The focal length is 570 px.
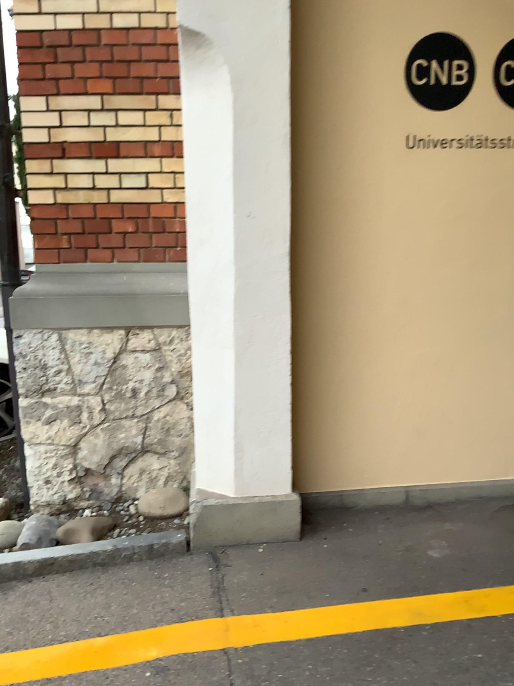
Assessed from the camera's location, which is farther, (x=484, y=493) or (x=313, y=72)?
(x=484, y=493)

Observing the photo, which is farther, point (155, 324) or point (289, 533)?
point (155, 324)

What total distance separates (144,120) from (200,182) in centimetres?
58

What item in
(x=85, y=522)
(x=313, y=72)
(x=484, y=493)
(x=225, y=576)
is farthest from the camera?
(x=484, y=493)

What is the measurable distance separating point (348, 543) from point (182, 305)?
4.45ft

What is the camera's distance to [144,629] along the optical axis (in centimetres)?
203

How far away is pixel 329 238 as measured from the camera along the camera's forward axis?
263 centimetres

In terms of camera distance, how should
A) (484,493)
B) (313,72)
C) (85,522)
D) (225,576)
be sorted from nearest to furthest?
(225,576)
(313,72)
(85,522)
(484,493)

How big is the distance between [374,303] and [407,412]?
0.58 m

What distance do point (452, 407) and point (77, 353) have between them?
1.88 m

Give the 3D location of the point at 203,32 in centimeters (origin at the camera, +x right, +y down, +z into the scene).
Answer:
(-20, -117, 220)

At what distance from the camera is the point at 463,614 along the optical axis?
2.07 meters

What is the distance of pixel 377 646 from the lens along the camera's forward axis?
75.9 inches

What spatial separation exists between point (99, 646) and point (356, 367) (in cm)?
159

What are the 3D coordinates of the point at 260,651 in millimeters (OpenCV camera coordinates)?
(13, 1081, 1949)

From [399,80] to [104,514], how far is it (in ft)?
8.04

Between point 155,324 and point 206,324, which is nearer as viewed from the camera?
point 206,324

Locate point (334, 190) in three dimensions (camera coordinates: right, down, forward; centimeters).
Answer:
(36, -66, 259)

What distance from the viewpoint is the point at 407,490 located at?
2.90 meters

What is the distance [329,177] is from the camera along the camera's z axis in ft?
8.46

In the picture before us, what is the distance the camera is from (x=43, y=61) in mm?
2643

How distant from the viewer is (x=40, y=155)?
8.89 ft

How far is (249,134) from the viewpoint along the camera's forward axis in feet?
7.41
